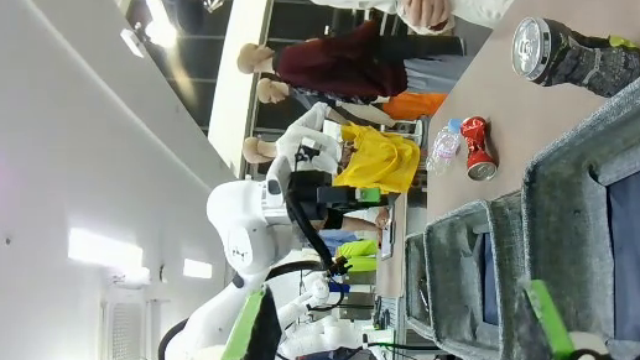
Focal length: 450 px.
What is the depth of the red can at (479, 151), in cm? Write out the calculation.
True span ≈ 12.1 cm
Endpoints: (473, 116), (484, 180)
Apparent span = √((484 - 473)² + (180 - 116)²) = 65 px
Distance from the camera = focal length · true span / apparent span = 450 · 12.1 / 65 = 83.8 cm
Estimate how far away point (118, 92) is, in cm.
257.3
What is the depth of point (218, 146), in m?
5.378
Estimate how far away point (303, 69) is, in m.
2.127
